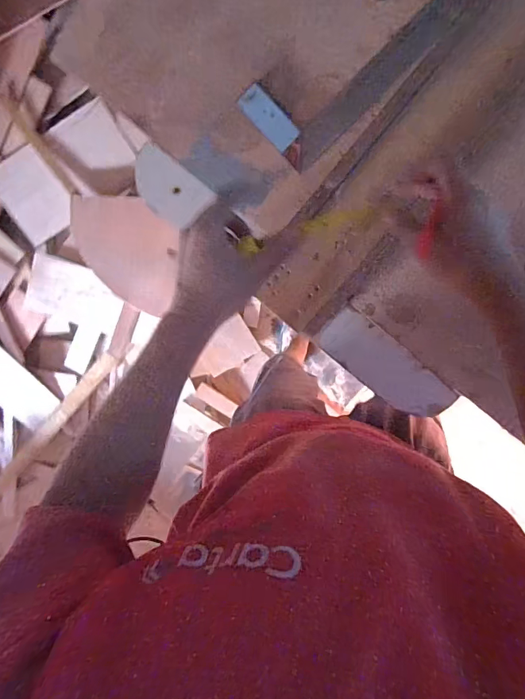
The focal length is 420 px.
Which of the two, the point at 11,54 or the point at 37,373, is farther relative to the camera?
the point at 37,373

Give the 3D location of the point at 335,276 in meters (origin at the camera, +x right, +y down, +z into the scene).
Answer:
(0.097, -0.099, 0.552)

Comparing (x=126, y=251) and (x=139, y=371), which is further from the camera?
(x=126, y=251)

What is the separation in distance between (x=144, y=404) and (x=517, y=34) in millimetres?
591

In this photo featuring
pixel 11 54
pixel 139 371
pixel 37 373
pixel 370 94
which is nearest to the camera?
pixel 139 371

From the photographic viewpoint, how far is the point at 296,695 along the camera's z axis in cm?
37.7

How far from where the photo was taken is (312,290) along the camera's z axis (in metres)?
0.56

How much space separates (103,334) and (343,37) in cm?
116.0

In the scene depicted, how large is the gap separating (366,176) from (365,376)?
267 mm

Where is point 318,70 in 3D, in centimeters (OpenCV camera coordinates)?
(7.3, -36.1, 52.5)

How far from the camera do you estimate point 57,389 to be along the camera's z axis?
1545 millimetres

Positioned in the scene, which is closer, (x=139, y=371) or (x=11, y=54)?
(x=139, y=371)

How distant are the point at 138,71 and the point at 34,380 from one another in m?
1.27

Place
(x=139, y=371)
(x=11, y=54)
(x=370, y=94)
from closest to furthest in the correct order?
1. (x=139, y=371)
2. (x=370, y=94)
3. (x=11, y=54)

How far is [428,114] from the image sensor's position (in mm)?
491

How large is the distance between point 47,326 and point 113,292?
0.29 m

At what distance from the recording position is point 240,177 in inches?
22.00

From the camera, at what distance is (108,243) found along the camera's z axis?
1.28 metres

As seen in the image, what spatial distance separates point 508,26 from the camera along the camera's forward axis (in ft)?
1.54

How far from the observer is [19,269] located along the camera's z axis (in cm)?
141.6

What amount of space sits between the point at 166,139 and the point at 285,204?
18.2 cm

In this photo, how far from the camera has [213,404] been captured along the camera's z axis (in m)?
1.46

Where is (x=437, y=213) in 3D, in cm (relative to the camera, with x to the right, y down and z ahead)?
(22.8, -17.9, 53.3)
